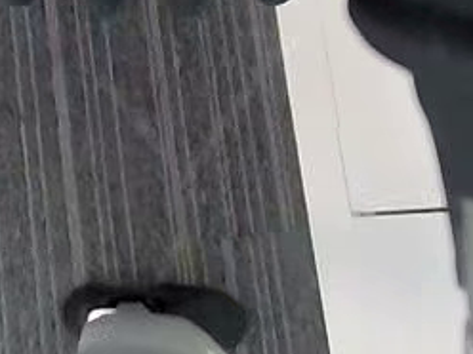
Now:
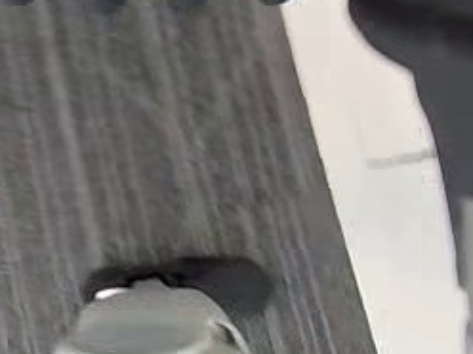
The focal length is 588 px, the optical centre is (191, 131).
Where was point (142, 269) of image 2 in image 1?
[124, 291]
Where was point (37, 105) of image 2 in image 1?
[38, 116]
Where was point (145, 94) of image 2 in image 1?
[144, 116]
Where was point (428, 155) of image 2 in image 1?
[419, 215]
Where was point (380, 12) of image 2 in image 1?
on the gripper
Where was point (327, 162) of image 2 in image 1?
[311, 205]
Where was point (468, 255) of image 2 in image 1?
on the gripper
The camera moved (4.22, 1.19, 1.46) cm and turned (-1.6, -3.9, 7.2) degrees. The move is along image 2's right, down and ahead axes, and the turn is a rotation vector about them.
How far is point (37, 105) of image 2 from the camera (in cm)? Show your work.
Match in image 1: (38, 116)
Lens distortion: small
Without the rotation = (38, 116) rotated by (1.6, 3.9, -7.2) degrees = (78, 116)
Disparity in x = 78 - 37 = 41 px
Pixels from centre = 78 - 191 = -113 px
Depth = (focal length · move right - pixels from centre · move ahead) / disparity = (588 · 4.22 - (-113) · 1.46) / 41 = (2481.36 - (-164.98)) / 41 = 2646.34 / 41 = 64.5 cm
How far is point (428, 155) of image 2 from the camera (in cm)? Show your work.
Match in image 1: (419, 215)
Lens distortion: small
Without the rotation = (419, 215) rotated by (1.6, 3.9, -7.2) degrees = (474, 168)
Disparity in x = 474 - 428 = 46 px
Pixels from centre = 474 - 191 = 283 px
Depth = (focal length · move right - pixels from centre · move ahead) / disparity = (588 · 4.22 - 283 · 1.46) / 46 = (2481.36 - 413.18) / 46 = 2068.18 / 46 = 45.0 cm
